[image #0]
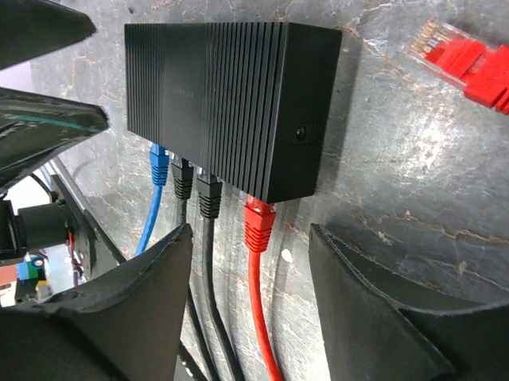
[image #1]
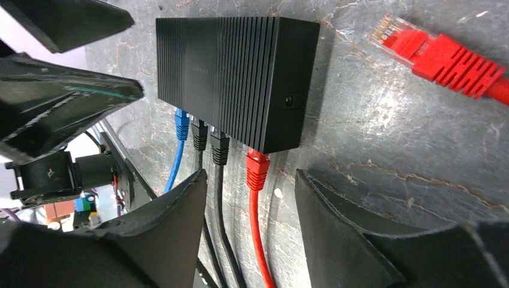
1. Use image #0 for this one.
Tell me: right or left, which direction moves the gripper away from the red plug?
Left.
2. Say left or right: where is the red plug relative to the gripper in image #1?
Right.
